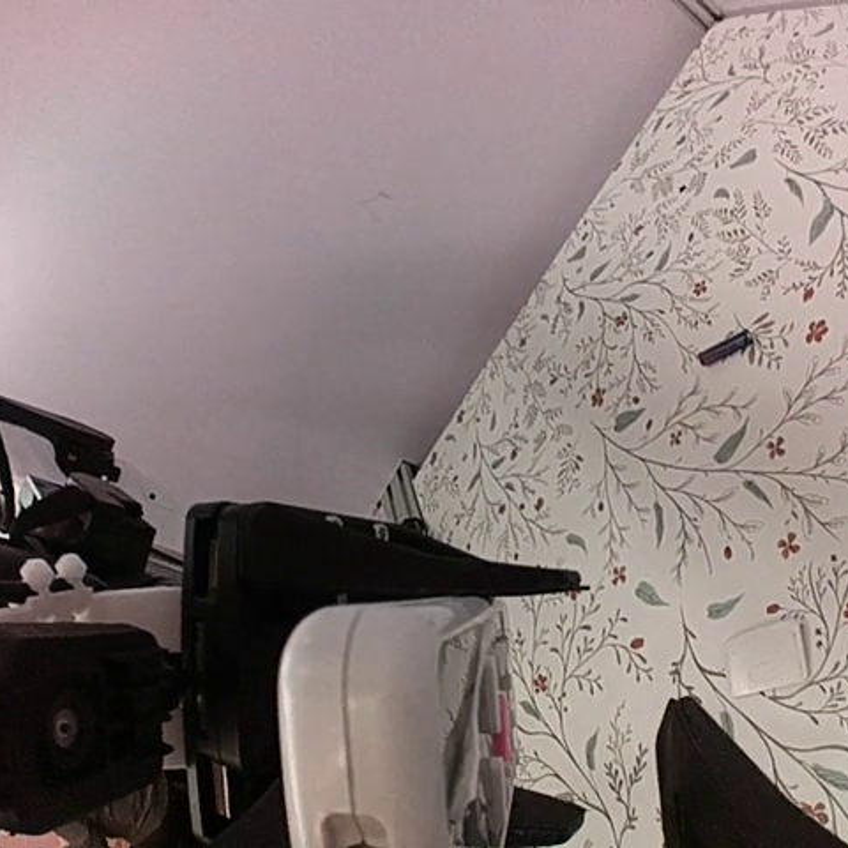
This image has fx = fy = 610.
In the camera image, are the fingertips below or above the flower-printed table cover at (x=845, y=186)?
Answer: below
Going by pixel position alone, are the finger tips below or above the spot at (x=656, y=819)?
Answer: above
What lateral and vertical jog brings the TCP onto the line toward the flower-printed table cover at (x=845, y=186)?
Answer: right: 23.9 cm, up: 8.8 cm
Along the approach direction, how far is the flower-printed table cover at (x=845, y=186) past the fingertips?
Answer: about 33.1 cm
